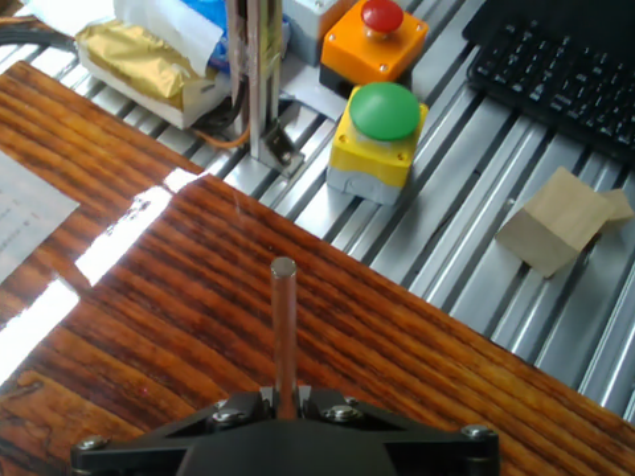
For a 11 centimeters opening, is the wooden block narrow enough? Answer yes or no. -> yes
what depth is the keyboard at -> 62 centimeters
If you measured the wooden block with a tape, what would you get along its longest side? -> 8 centimeters
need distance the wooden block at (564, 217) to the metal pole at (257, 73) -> 28 centimeters
